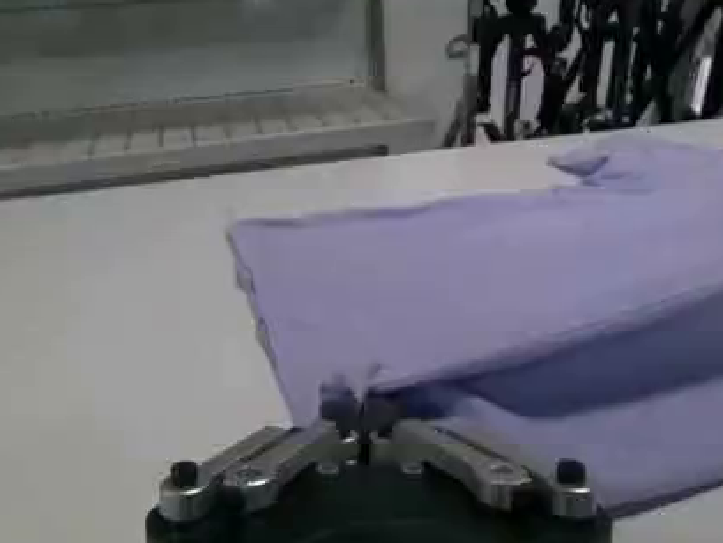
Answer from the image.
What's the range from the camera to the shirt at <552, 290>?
roughly 37.0cm
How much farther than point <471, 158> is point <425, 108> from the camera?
roughly 78.7cm
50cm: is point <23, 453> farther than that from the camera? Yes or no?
no
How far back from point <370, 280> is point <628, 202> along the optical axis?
roughly 11.5cm
